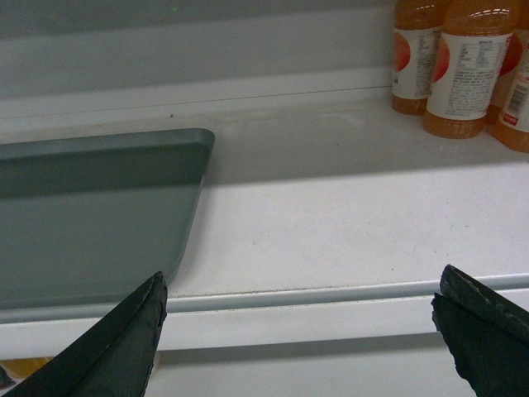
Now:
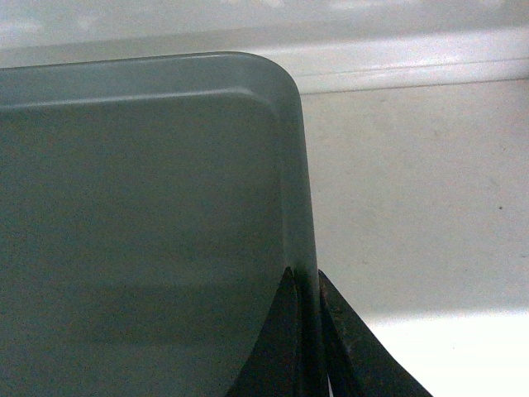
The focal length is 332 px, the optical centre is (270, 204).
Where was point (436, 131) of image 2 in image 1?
[312, 121]
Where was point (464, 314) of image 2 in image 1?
[305, 184]
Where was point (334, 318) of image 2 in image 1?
on the gripper
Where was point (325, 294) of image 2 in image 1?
on the gripper
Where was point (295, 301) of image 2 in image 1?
on the gripper
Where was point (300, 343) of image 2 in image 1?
on the gripper
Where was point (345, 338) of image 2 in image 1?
on the gripper
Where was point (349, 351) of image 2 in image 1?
on the gripper
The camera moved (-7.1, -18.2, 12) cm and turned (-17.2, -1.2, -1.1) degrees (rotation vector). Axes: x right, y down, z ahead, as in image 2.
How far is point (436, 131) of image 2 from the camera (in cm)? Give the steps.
In image 1: (312, 121)
Lens distortion: small
Corrected for the turn = (312, 121) rotated by (17.2, 1.2, 1.1) degrees = (328, 3)
Disparity in y = 3 - 131 = -128 px
Pixels from centre = 3 - 204 = -201 px
Depth = (focal length · move down - pixels from centre · move ahead) / disparity = (332 · (-18.2) - (-201) · 12) / (-128) = (-6042.4 - (-2412)) / (-128) = -3630.4 / (-128) = 28.4 cm
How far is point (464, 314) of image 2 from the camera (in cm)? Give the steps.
In image 1: (305, 184)
Lens distortion: small
Corrected for the turn = (305, 184) rotated by (17.2, 1.2, 1.1) degrees = (316, 80)
Disparity in y = 80 - 314 = -234 px
Pixels from centre = 80 - 204 = -124 px
Depth = (focal length · move down - pixels from centre · move ahead) / disparity = (332 · (-18.2) - (-124) · 12) / (-234) = (-6042.4 - (-1488)) / (-234) = -4554.4 / (-234) = 19.5 cm
